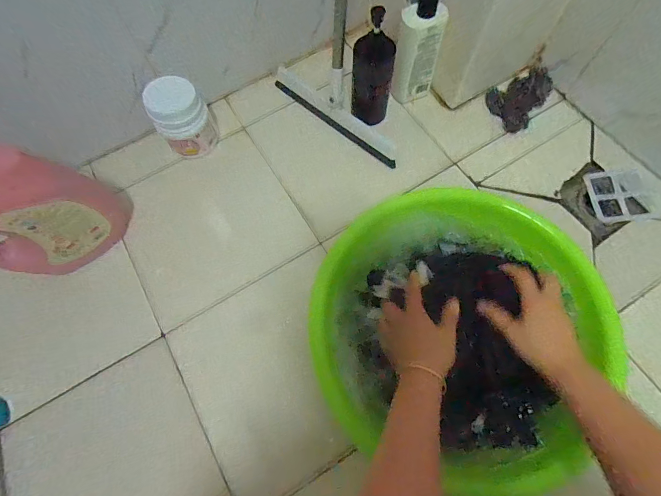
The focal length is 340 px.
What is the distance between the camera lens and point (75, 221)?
52.0cm

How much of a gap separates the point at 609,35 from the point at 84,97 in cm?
88.7

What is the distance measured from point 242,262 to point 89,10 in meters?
0.442

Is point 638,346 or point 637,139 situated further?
point 637,139

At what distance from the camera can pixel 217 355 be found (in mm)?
543

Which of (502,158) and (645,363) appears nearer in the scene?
(645,363)

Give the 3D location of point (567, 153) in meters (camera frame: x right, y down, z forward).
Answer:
(0.451, -0.180, 0.651)

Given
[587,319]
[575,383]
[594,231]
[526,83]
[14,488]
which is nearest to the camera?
[575,383]

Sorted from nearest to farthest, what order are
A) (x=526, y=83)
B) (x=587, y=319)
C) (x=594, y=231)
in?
(x=587, y=319) < (x=594, y=231) < (x=526, y=83)

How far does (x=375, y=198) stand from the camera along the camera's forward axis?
623mm

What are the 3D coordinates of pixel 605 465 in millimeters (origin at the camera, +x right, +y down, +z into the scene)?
(234, 184, 290)

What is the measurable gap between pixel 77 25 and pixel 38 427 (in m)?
0.617

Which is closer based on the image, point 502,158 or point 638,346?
point 638,346

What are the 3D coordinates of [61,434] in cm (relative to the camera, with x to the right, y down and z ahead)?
(-42.1, 29.0, 53.4)

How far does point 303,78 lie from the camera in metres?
0.709

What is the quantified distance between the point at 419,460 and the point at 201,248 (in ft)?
1.592

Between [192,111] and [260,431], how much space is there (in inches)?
21.39

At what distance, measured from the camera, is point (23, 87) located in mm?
507

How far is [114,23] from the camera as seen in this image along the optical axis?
53.1 cm

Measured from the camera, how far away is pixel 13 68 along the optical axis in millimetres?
488

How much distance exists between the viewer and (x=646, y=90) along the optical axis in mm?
573

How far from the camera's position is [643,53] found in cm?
55.4

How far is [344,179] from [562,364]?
441 mm
